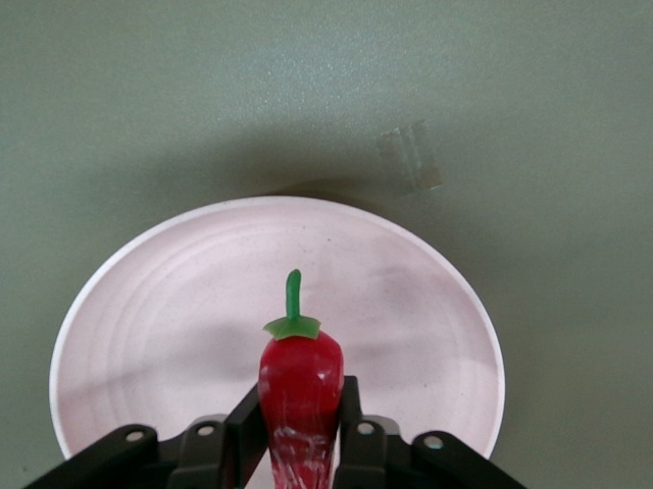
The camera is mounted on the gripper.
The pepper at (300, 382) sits 132 mm from the camera.
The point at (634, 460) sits 221 mm from the camera.
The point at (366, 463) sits 99 mm from the camera.
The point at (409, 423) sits 197 mm from the camera.
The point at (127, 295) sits 170 mm from the camera.
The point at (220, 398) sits 193 mm from the camera.
